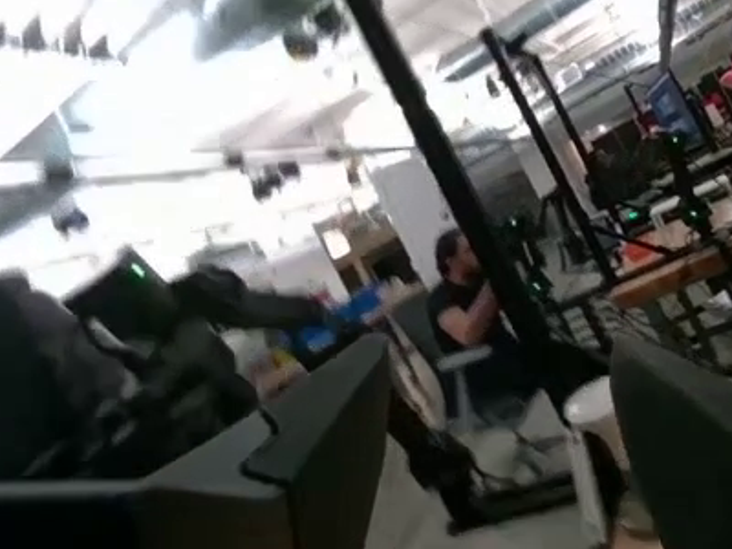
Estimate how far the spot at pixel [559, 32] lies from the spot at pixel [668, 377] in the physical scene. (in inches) around 220.1 in
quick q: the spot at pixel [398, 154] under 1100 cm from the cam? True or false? true
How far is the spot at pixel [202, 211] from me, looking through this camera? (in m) around 5.001 m
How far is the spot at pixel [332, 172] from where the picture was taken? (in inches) around 210.7 in
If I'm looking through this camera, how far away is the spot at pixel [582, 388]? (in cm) around 71.9 cm
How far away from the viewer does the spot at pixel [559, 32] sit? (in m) around 4.970 m
